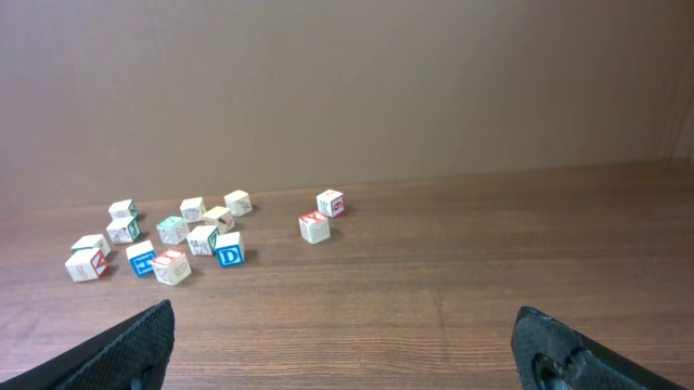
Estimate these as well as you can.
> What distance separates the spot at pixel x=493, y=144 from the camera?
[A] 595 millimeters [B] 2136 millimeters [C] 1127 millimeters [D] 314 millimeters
A
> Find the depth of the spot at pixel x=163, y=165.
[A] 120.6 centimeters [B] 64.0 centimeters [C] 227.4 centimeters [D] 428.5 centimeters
B
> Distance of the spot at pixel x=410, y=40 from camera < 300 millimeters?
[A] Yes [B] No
B
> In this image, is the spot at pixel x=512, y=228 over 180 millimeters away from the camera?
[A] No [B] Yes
B
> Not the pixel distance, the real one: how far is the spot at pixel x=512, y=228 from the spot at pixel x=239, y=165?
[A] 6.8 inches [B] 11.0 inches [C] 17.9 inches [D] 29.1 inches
C
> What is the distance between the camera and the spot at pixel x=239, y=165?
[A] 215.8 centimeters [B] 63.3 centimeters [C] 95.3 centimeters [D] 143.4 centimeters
B
